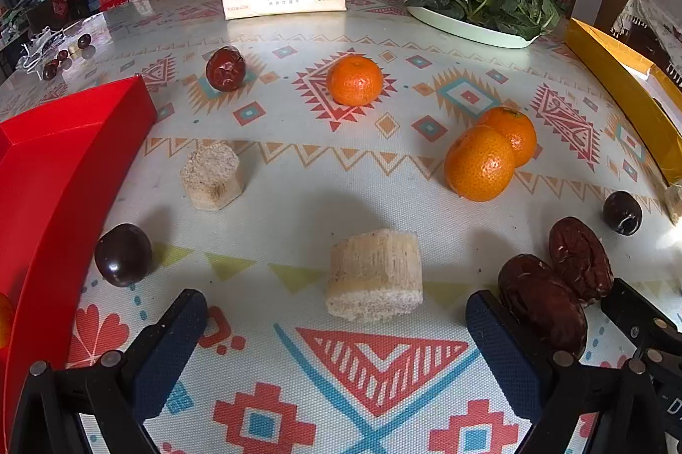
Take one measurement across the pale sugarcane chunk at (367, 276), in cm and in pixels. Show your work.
Real size ≈ 3.1 cm
Opposite edges: (328, 279), (421, 272)
Size in the image = sqrt((421 - 328)^2 + (279 - 272)^2) = 93 px
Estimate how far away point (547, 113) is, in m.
0.20
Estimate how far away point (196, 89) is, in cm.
20.8
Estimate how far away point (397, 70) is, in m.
0.22
